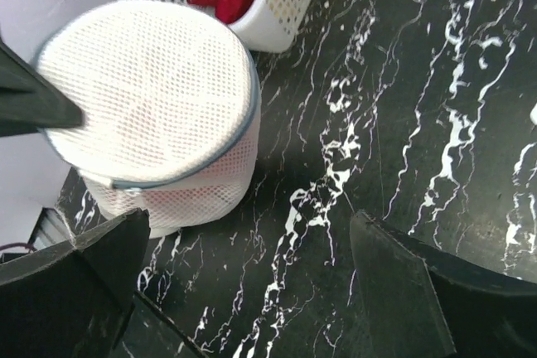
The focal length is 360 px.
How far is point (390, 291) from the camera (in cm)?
10.3
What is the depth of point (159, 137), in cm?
25.7
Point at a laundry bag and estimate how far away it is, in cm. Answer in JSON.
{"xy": [147, 61], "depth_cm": 27.1}
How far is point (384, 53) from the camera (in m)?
0.381
